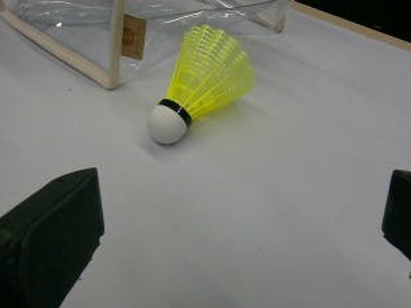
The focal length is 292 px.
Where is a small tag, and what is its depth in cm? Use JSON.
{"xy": [133, 28], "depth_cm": 22.3}
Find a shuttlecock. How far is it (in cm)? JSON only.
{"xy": [202, 81], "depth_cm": 19.7}
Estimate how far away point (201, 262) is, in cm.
14.7
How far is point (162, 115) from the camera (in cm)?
18.8
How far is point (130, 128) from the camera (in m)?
0.21
